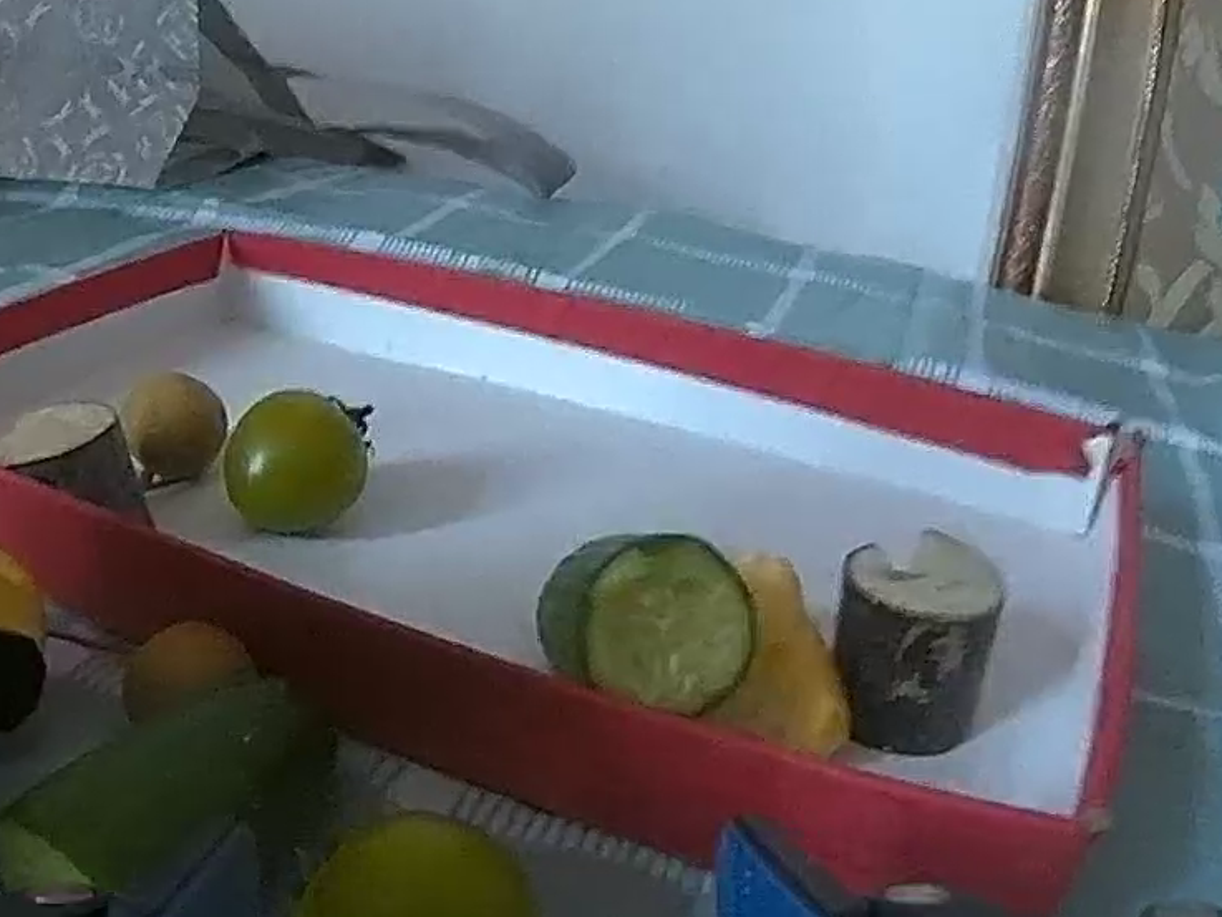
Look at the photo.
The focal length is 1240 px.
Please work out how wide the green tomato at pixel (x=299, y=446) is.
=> ~3.6 cm
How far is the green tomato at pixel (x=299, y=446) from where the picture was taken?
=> ~29.7 cm
